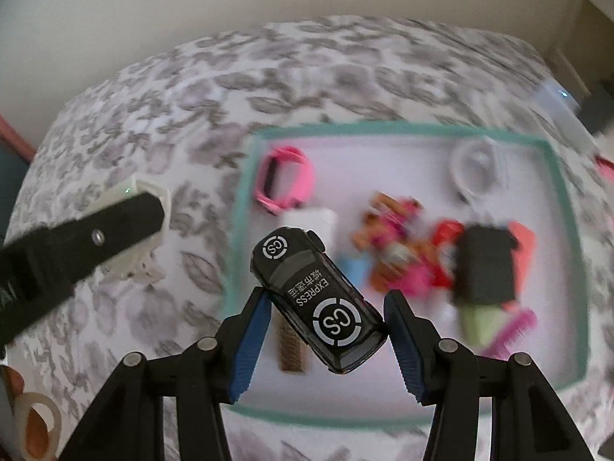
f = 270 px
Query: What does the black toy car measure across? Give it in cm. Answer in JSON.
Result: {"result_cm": 3.1}
